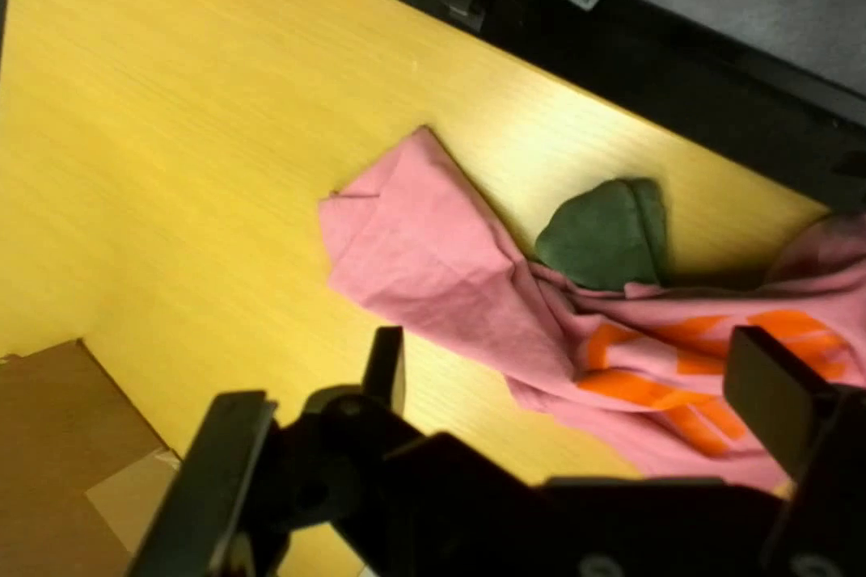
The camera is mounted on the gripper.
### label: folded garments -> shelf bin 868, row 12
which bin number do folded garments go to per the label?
bin 868

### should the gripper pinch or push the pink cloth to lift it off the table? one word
pinch

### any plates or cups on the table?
no, none in view

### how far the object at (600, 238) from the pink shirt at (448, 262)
10 centimetres

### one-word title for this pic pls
Laundry

